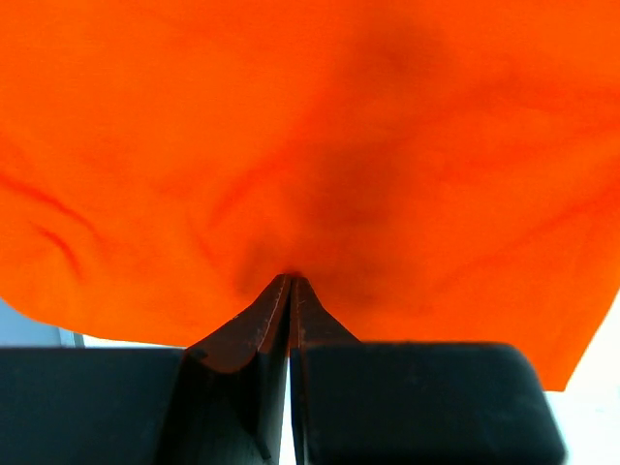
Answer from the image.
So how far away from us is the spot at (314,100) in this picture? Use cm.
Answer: The camera is 11.7 centimetres from the spot at (314,100).
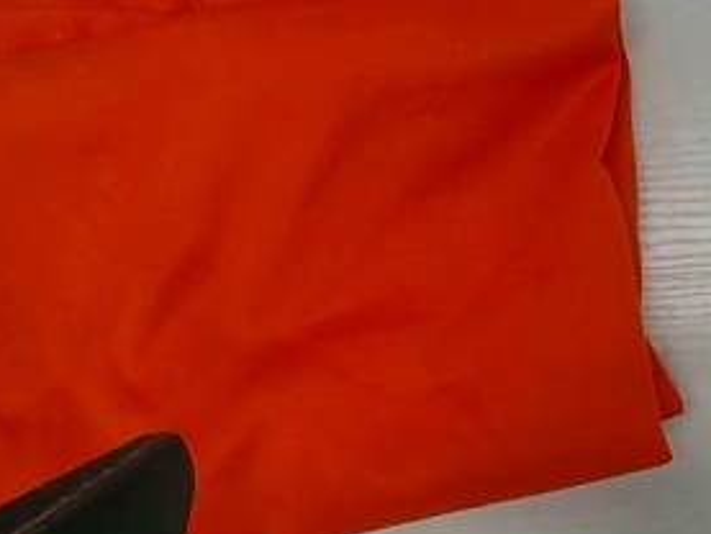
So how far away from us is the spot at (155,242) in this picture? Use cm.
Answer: The camera is 31.6 centimetres from the spot at (155,242).
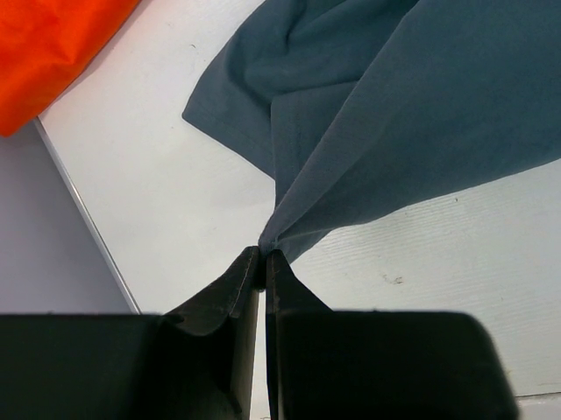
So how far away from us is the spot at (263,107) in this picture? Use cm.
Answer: The camera is 27.2 centimetres from the spot at (263,107).
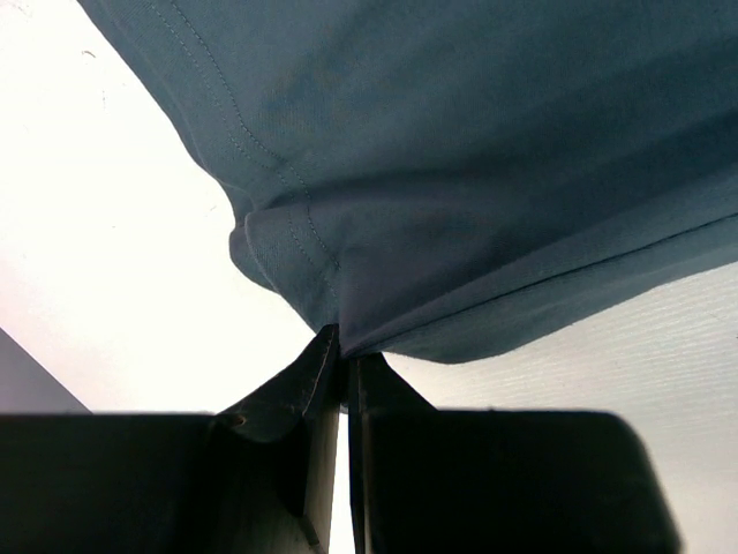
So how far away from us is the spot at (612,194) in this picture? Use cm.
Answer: The camera is 12.9 centimetres from the spot at (612,194).
